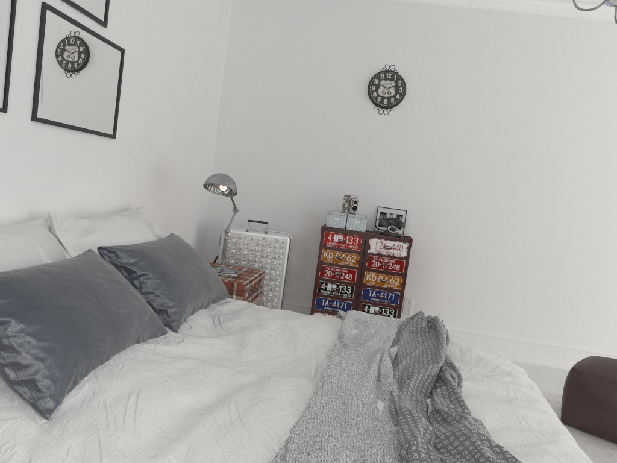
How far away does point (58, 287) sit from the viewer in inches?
65.9

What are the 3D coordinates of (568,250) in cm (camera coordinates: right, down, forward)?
(219, 16, 449)

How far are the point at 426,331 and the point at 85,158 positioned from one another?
195 cm

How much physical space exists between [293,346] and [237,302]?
75cm

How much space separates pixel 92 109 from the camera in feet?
8.79

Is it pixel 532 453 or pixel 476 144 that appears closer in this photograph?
pixel 532 453

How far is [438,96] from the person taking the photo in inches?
179

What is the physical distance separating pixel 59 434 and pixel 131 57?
225 cm

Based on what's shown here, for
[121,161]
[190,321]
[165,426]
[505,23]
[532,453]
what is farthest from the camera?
[505,23]

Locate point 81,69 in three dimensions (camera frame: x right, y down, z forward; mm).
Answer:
(-1075, -770, 2533)

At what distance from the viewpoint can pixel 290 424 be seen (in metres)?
1.55

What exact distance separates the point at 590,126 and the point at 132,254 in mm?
3848

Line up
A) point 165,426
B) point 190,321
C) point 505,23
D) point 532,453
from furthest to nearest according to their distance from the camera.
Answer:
1. point 505,23
2. point 190,321
3. point 532,453
4. point 165,426

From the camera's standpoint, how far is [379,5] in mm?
4543

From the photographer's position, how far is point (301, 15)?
463cm

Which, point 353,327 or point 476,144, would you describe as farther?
point 476,144

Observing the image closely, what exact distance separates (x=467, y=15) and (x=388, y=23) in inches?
25.7

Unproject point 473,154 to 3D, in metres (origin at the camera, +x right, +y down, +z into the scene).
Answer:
(1.40, -0.66, 4.53)

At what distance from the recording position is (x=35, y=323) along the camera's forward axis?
149 cm

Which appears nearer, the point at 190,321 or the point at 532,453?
the point at 532,453

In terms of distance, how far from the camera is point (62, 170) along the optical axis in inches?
98.7

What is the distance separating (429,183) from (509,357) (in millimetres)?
1645

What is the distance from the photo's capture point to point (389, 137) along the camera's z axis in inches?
181
